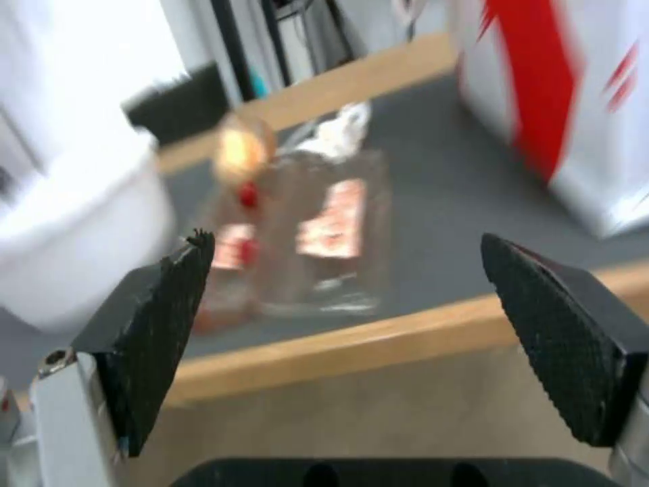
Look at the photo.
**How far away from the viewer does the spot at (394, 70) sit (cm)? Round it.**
Depth: 63 centimeters.

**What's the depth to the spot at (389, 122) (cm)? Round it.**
It's 47 centimeters away.

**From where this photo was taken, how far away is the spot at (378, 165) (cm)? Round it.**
40 centimeters, roughly.

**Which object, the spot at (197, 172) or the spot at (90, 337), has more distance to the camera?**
The spot at (197, 172) is the more distant one.

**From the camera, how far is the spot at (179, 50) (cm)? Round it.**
Somewhere near 81 centimeters.

